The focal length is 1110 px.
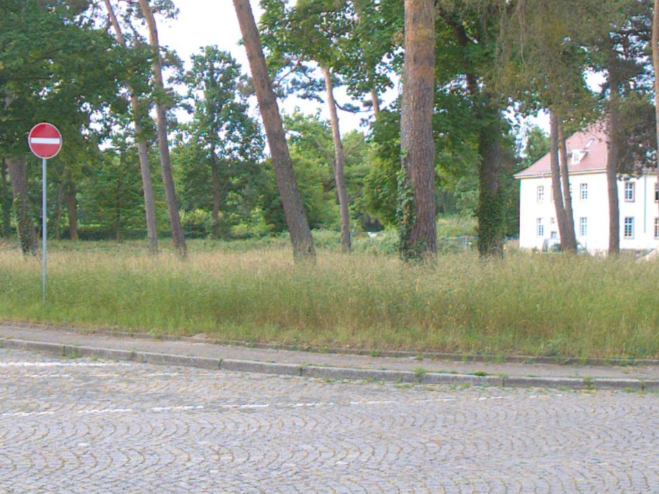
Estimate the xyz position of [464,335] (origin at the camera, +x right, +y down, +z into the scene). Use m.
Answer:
(1.82, 1.13, 15.19)

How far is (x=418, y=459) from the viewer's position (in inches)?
315

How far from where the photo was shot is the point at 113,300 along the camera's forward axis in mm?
17881

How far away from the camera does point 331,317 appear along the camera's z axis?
52.9 ft

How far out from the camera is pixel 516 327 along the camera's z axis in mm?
15225

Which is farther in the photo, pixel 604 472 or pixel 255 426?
pixel 255 426

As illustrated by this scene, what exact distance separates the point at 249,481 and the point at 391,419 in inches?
119

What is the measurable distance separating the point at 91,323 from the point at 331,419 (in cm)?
868

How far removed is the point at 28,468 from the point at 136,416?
7.70ft

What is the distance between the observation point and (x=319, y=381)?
13209 mm

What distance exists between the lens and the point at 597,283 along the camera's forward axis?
1604cm

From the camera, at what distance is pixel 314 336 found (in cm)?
1565

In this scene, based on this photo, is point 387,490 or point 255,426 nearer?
point 387,490

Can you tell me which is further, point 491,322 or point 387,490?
point 491,322

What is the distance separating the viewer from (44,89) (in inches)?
1053

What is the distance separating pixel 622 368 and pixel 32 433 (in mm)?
8098

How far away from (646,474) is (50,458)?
4.07 m

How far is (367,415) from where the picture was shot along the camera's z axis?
1012cm

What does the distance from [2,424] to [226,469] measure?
2567mm

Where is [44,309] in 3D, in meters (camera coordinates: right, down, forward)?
(-4.83, 1.01, 18.56)

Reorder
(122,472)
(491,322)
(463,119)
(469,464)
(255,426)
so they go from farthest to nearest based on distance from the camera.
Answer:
(463,119) > (491,322) > (255,426) > (469,464) > (122,472)

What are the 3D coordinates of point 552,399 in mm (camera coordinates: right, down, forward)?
(2240, 1473, 11445)

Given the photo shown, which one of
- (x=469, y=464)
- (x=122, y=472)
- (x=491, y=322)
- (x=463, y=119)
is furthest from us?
(x=463, y=119)
